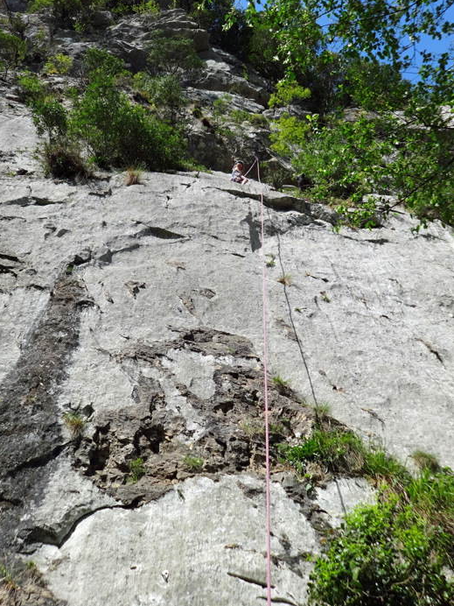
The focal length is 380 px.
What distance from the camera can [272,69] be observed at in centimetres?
2486

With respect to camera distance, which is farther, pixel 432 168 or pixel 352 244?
pixel 352 244

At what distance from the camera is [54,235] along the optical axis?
6459 mm

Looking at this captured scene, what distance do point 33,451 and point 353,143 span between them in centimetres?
580

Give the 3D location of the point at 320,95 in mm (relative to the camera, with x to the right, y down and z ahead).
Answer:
(5659, -12503, 23051)

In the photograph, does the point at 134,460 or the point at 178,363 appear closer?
the point at 134,460

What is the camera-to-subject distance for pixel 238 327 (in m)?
5.63

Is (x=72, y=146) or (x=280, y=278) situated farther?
(x=72, y=146)

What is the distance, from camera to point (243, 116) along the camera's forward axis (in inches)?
566

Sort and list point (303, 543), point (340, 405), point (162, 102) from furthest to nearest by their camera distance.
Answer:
point (162, 102) → point (340, 405) → point (303, 543)

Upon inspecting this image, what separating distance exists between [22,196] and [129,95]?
30.7 feet

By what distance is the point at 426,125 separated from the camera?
16.1ft

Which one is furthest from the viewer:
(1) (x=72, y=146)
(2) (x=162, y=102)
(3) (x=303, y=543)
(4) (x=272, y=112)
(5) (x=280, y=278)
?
(4) (x=272, y=112)

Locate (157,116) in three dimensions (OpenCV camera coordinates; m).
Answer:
(-2.41, -6.51, 13.29)

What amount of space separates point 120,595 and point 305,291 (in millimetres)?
4932

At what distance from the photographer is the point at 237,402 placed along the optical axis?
465cm

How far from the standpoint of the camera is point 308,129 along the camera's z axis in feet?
52.1

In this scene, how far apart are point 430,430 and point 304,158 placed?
1002 centimetres

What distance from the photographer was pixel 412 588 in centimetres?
268

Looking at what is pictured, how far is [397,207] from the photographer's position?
30.5ft

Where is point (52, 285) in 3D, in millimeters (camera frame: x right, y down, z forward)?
(-2540, -261, 5570)

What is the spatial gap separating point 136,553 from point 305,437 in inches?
83.0

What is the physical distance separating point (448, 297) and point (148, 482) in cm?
581
